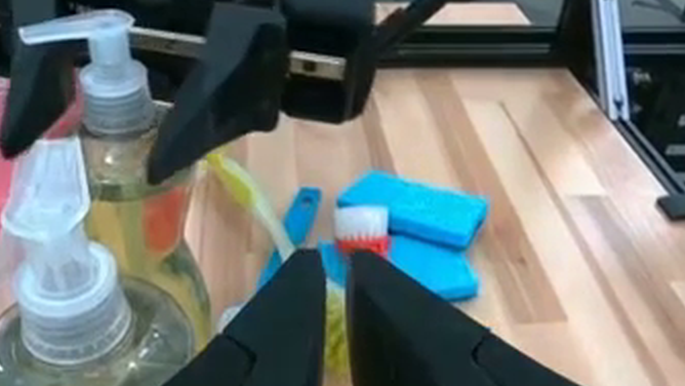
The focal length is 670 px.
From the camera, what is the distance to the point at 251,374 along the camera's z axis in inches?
2.59

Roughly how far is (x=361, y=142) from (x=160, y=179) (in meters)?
0.37

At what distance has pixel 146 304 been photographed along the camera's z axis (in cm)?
18.0

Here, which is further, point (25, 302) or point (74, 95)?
point (74, 95)

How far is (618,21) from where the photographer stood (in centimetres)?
66.6

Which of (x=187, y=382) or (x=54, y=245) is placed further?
(x=54, y=245)

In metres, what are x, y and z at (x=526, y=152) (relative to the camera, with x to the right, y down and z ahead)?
(0.158, -0.036, 0.598)

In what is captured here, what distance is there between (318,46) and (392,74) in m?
0.42

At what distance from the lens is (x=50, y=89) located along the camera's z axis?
9.62 inches

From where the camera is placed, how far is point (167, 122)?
23.4 cm

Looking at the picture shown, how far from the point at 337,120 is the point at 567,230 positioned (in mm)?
286

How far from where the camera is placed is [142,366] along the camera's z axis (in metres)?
0.17

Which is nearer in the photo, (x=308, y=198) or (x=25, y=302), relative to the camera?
(x=25, y=302)

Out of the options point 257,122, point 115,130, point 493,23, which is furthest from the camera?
point 493,23

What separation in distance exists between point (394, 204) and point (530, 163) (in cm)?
16.5

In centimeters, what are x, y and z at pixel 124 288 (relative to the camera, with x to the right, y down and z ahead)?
(-6.0, 2.6, 17.7)

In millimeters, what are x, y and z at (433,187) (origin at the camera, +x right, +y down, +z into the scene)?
(66, -4, 502)

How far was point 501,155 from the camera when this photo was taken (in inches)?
23.33

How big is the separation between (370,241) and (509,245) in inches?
4.79

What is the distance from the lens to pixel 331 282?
404mm

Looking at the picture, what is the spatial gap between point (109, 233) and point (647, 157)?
1.652 feet

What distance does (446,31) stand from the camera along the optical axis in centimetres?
73.8

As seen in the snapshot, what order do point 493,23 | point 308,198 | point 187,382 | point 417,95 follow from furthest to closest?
point 493,23
point 417,95
point 308,198
point 187,382
